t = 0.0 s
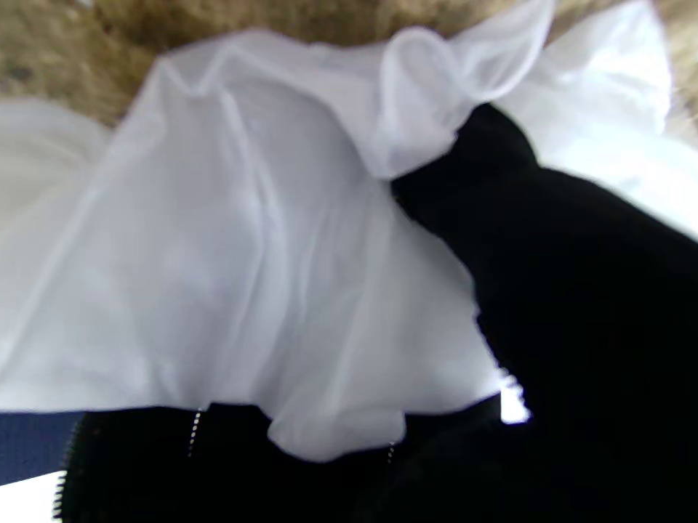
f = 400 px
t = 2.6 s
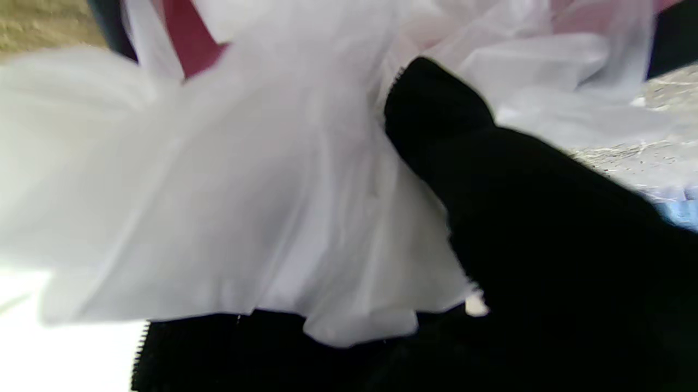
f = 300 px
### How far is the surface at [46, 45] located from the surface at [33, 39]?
0.7 cm.

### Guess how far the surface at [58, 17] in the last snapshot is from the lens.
16.9 cm.

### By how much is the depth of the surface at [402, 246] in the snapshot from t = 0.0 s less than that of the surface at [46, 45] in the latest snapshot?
10.6 cm.

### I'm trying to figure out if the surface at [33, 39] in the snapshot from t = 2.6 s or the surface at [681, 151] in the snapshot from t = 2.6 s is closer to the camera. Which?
The surface at [33, 39] in the snapshot from t = 2.6 s.

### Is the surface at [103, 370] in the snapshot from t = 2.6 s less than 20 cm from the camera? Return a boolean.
False

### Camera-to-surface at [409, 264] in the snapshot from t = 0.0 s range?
8.9 cm.

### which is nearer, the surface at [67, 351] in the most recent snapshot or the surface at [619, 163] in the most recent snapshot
The surface at [67, 351] in the most recent snapshot.

